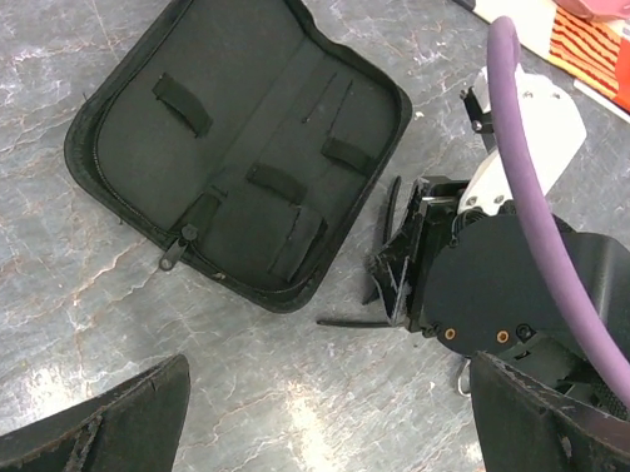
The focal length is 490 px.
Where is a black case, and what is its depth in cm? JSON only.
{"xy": [239, 138], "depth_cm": 36.3}
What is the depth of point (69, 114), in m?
0.32
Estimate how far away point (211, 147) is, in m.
0.35
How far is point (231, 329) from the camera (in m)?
0.35
